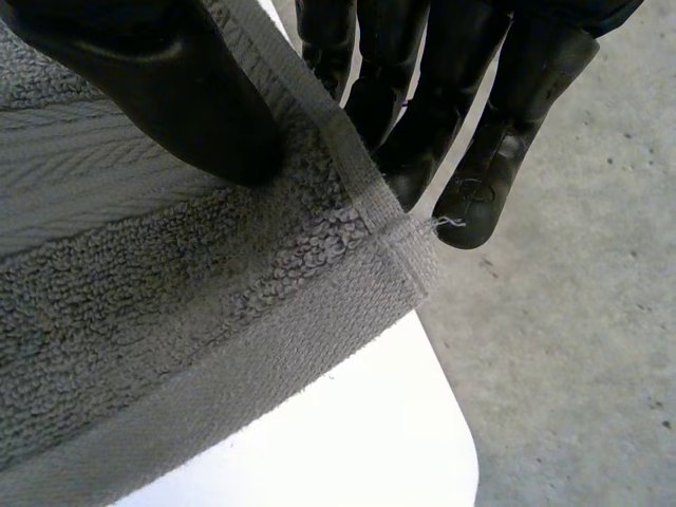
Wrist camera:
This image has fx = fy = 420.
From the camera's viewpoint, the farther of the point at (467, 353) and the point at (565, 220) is the point at (467, 353).
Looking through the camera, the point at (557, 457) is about 19.7 inches away.
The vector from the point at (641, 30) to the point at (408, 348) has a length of 15.5 inches.
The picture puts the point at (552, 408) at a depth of 19.4 inches.
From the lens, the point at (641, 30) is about 15.3 inches away.
